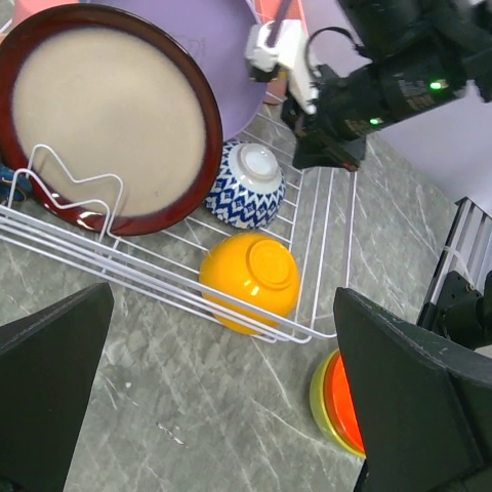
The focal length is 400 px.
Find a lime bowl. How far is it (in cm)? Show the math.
Location: (319, 395)
Edges: (321, 363), (342, 449)
Apparent size = √((342 - 321)² + (449 - 363)²) = 89 px
Physical size ≈ 8.1 cm
Distance = focal length × physical size / apparent size = 400 × 8.1 / 89 = 36.4 cm
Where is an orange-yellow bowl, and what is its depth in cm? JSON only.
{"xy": [249, 279], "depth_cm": 38.4}
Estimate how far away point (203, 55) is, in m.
0.41
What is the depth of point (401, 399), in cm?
9.0
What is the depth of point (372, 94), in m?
0.33
